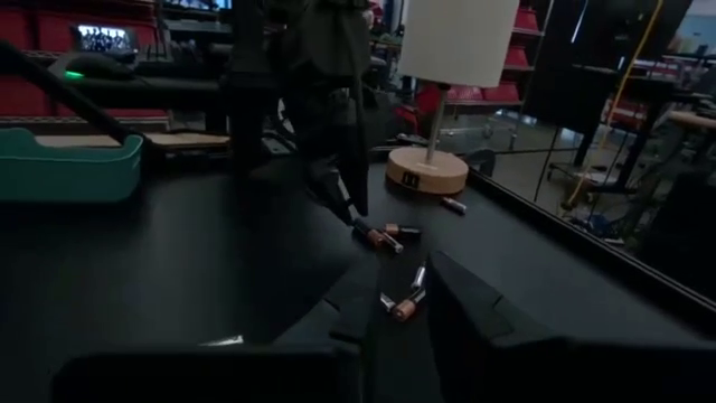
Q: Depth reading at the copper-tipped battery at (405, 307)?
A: Maybe 0.33 m.
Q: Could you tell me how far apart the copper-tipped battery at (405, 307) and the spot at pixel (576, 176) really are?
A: Around 3.14 m, point to point.
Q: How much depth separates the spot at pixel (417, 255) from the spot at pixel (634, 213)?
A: Approximately 1.86 m.
